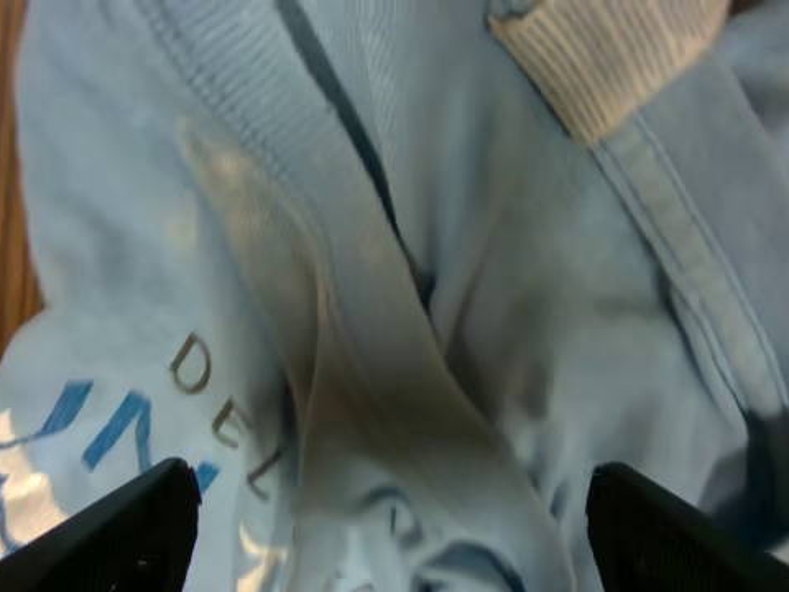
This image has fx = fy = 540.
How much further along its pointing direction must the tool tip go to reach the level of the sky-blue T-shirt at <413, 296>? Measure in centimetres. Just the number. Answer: 3.4
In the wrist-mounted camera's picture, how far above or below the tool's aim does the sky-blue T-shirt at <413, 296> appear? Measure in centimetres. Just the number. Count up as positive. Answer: +2.2
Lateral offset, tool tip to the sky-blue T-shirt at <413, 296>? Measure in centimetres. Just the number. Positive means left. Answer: -0.5
